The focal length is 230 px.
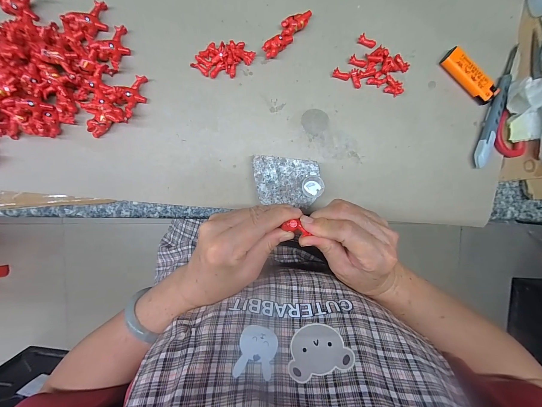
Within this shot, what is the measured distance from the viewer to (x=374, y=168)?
303mm

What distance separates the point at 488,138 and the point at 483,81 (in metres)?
0.07

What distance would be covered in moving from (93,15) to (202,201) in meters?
0.25

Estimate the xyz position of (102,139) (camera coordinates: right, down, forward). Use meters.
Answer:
(-0.208, -0.079, 0.281)

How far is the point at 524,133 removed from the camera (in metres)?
0.30

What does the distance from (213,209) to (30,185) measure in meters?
0.23

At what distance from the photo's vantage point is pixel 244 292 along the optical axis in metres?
0.22

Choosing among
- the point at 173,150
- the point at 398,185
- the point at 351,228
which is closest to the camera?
the point at 351,228

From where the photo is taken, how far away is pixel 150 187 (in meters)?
0.28

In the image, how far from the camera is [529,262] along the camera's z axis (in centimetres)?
117.2

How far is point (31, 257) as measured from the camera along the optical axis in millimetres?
1167

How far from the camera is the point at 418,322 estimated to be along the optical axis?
257 millimetres

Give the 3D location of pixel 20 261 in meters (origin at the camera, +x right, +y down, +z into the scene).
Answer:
(-1.226, 0.284, 1.112)

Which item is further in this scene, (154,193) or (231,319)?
(154,193)

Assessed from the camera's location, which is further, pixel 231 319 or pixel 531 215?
pixel 531 215

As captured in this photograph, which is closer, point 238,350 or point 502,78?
point 238,350

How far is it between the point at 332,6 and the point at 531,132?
307mm

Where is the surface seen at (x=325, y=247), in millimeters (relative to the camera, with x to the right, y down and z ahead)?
(50, 40, 208)

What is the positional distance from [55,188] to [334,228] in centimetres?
34.0

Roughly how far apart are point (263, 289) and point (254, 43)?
29.0 centimetres

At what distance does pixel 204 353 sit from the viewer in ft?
0.58

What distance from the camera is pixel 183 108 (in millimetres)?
280

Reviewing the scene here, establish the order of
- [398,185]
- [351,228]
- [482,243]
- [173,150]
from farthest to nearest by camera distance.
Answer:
[482,243] > [398,185] > [173,150] > [351,228]
